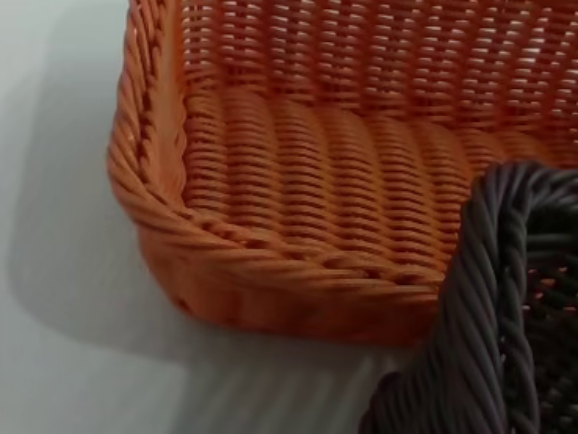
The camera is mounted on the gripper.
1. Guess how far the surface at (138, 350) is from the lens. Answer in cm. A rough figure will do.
42 centimetres
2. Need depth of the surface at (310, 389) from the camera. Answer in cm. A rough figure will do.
43 centimetres
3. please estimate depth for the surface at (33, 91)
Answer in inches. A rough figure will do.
20 inches
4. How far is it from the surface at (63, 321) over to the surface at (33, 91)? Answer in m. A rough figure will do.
0.15 metres
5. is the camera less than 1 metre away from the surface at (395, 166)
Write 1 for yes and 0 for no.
1
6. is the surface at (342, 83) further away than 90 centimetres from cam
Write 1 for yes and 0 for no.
0
